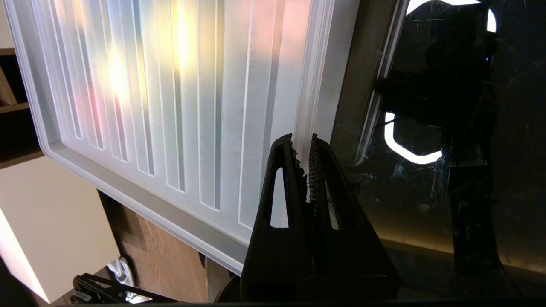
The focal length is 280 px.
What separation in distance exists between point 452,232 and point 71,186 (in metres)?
1.268

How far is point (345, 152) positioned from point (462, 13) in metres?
0.108

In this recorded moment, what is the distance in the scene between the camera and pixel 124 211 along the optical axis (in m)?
1.298

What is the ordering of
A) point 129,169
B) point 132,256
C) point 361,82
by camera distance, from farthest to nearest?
1. point 132,256
2. point 129,169
3. point 361,82

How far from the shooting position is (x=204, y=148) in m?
0.199

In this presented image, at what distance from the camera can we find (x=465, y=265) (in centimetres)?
19.4

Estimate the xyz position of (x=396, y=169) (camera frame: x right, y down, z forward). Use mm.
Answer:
(86, 10, 194)

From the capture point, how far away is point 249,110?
0.173 meters

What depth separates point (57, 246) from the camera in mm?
1058

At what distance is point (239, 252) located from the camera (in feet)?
0.654

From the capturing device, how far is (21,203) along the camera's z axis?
0.943m

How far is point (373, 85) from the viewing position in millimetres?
181

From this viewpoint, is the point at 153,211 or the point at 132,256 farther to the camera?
the point at 132,256

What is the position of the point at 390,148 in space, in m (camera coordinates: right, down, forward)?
(0.081, -0.005, 0.190)

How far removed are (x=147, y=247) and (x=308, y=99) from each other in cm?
141.8

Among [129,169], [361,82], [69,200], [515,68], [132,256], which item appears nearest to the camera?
[515,68]

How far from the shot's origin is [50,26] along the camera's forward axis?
23.1cm

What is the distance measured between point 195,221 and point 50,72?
19.4 centimetres

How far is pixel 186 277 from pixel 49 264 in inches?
20.38

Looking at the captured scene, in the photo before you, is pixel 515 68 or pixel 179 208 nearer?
pixel 515 68

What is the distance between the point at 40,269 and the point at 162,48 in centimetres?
125.4

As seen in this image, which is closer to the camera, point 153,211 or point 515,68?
point 515,68

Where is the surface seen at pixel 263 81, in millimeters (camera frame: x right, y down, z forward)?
(-6, -44, 162)
